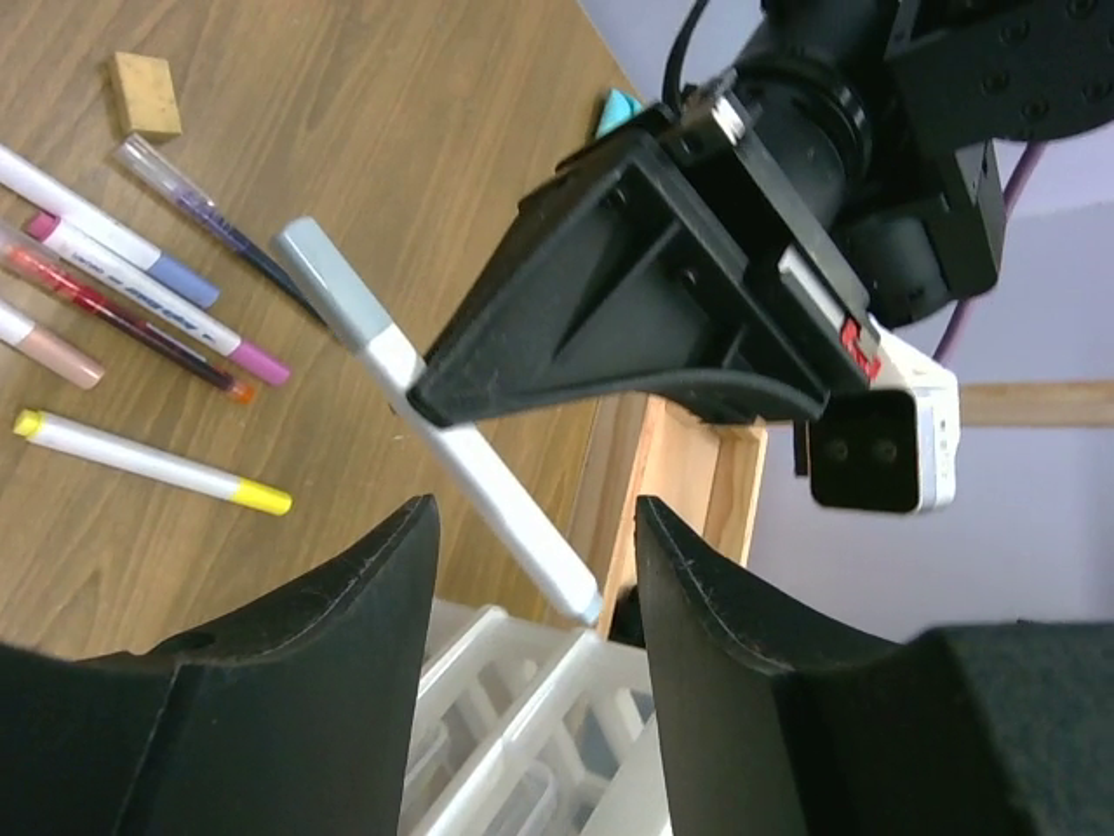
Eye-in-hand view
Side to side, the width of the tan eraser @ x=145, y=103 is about 2 centimetres.
